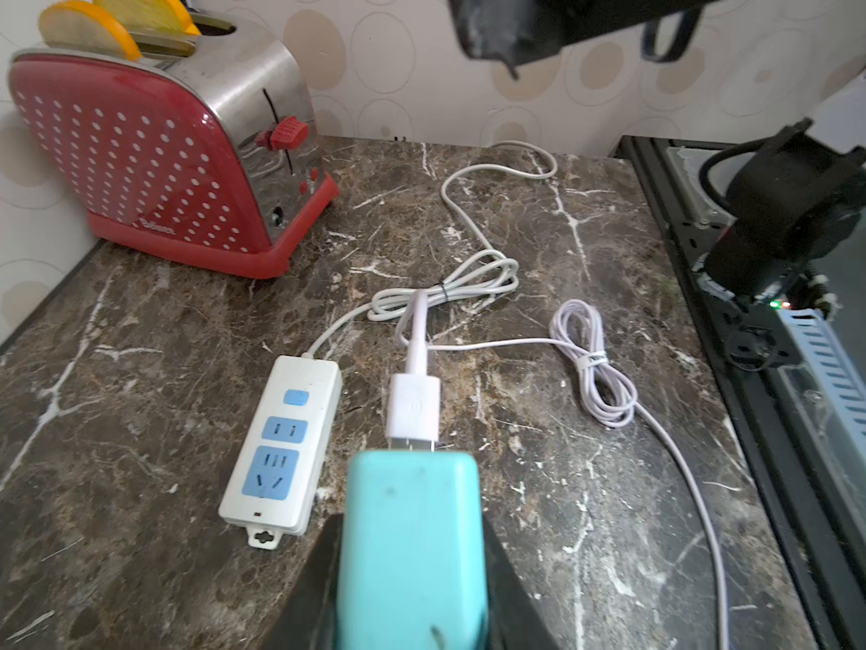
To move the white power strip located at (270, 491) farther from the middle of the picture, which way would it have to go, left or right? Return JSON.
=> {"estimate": "left"}
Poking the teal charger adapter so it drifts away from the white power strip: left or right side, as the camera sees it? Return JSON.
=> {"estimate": "left"}
